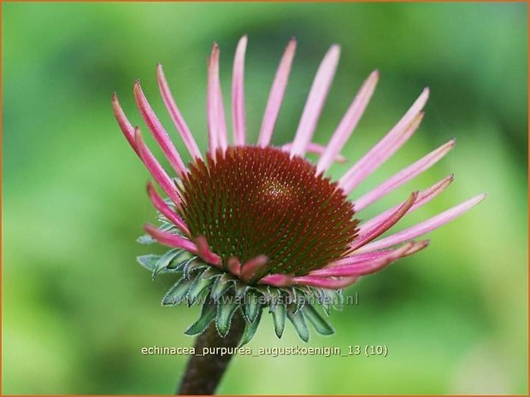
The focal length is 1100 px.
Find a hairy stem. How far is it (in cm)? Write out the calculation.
Pixel: (210, 364)
Edge pixels: (187, 394), (239, 312)
Size in pixels = sqrt((239 - 187)^2 + (394 - 312)^2) = 97 px
Real size ≈ 1.5 cm
Distance = focal length * real size / size in pixels = 1100 * 1.5 / 97 = 17.0 cm
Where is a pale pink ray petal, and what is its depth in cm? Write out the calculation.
Pixel: (423, 226)
Edge pixels: (358, 252), (485, 195)
Size in pixels = sqrt((485 - 358)^2 + (252 - 195)^2) = 139 px
Real size ≈ 2.2 cm
Distance = focal length * real size / size in pixels = 1100 * 2.2 / 139 = 17.4 cm
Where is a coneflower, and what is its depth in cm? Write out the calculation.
Pixel: (273, 211)
Edge pixels: (153, 275), (422, 116)
Size in pixels = sqrt((422 - 153)^2 + (275 - 116)^2) = 312 px
Real size ≈ 4.9 cm
Distance = focal length * real size / size in pixels = 1100 * 4.9 / 312 = 17.3 cm
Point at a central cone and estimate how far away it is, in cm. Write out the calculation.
Pixel: (267, 209)
Edge pixels: (183, 182), (354, 236)
Size in pixels = sqrt((354 - 183)^2 + (236 - 182)^2) = 179 px
Real size ≈ 2.8 cm
Distance = focal length * real size / size in pixels = 1100 * 2.8 / 179 = 17.2 cm
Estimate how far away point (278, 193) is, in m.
0.17
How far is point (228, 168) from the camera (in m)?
0.18
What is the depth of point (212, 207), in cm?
17.1
